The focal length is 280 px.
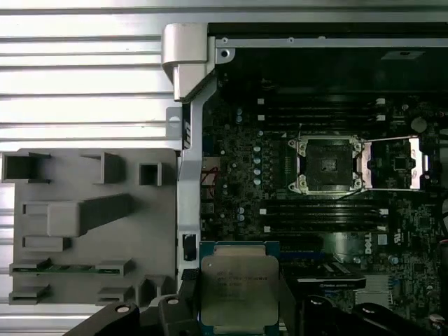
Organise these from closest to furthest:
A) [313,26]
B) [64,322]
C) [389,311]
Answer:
[389,311]
[313,26]
[64,322]

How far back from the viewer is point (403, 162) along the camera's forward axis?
0.352 m

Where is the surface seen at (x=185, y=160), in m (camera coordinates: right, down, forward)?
(-0.029, -0.008, 0.219)

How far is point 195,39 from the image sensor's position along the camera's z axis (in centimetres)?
20.7

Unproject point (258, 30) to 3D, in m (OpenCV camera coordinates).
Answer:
(0.027, -0.105, 0.206)

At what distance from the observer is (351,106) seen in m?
0.351

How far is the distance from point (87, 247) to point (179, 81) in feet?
0.905

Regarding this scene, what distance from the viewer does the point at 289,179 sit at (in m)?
0.353

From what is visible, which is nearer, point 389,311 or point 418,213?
point 389,311

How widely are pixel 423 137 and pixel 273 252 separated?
31.3 centimetres

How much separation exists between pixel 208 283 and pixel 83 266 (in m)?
0.284

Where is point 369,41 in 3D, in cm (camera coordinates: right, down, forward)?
(11.0, -9.7, 20.5)

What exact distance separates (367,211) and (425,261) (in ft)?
0.326

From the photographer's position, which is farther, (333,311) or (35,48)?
(35,48)

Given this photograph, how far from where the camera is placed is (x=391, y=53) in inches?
9.41

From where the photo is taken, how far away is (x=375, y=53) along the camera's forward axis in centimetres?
22.7

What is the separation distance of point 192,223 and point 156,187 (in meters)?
0.179

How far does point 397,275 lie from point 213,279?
0.312 m

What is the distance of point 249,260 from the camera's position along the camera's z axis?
15.0 centimetres

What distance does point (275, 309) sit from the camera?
15.1cm

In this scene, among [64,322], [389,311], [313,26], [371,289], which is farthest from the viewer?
[64,322]

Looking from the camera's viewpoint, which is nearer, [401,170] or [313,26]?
[313,26]

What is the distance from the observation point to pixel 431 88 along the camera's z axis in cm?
33.7
